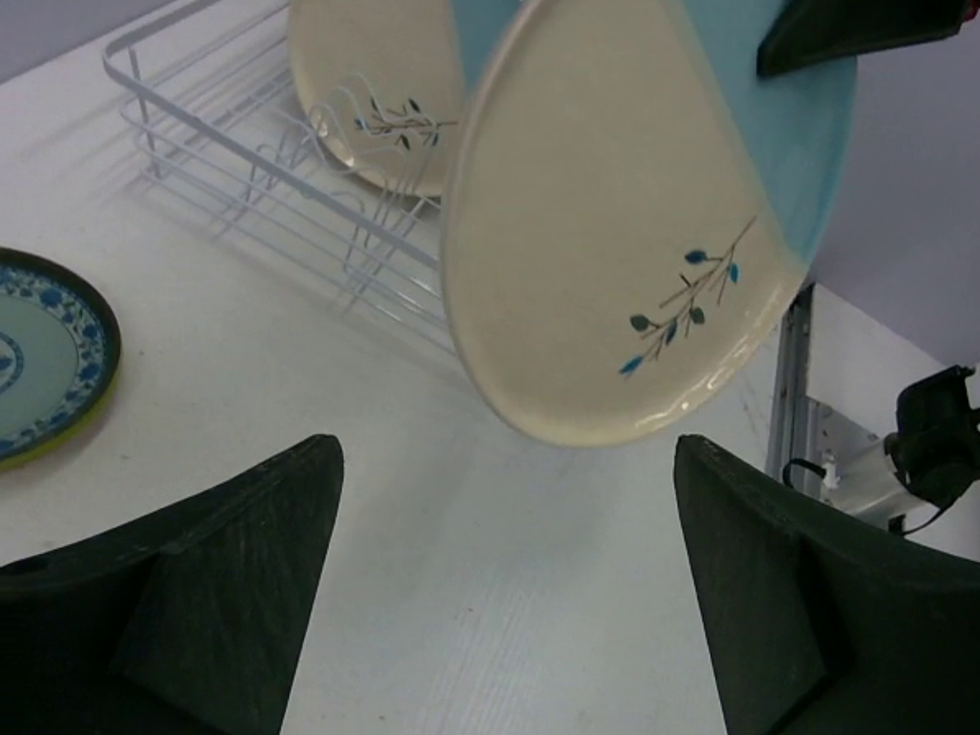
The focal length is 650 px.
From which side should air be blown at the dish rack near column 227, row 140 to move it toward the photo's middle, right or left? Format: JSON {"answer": "left"}
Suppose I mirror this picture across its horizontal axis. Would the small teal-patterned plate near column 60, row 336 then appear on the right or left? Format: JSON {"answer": "left"}
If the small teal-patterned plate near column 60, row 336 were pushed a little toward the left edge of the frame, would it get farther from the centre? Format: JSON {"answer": "yes"}
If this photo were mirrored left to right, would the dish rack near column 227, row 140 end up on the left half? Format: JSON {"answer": "no"}
